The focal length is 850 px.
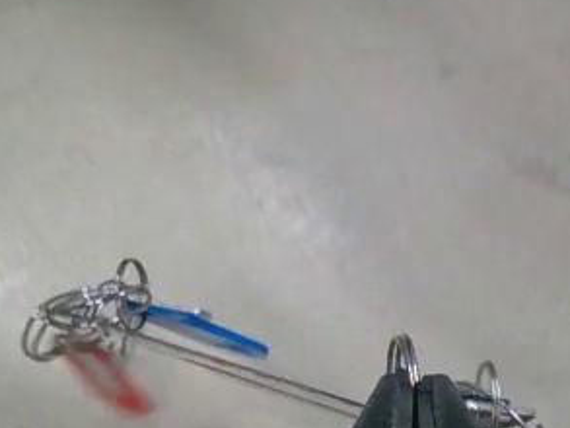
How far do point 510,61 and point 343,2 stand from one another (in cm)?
8.3

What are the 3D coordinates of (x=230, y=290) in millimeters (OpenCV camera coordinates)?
(-20, 30, 332)

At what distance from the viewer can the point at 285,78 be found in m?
0.38

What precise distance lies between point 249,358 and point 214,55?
0.14 meters

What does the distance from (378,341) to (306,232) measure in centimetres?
5.3

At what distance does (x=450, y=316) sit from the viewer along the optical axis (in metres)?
0.33

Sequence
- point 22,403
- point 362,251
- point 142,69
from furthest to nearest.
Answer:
point 142,69 → point 362,251 → point 22,403

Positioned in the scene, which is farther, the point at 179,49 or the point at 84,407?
the point at 179,49

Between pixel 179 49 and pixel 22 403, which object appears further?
pixel 179 49

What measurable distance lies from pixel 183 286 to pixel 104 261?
31mm

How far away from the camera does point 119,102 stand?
364 mm

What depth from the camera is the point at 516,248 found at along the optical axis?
0.35 metres

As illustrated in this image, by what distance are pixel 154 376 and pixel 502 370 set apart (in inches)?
5.20

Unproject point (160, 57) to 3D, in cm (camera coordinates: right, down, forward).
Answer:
(-5.1, -6.6, 37.5)

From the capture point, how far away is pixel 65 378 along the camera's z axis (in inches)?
12.35

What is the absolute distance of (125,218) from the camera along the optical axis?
1.122 feet

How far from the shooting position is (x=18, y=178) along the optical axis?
34.6 centimetres

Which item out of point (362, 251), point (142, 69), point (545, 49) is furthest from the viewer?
point (545, 49)

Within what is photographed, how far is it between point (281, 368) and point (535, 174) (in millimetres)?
143

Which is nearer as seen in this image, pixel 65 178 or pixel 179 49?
pixel 65 178

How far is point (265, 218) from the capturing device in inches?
13.62

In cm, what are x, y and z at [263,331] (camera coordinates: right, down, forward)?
(-0.7, 4.5, 32.6)

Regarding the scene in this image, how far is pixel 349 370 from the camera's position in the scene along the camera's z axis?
0.32 metres
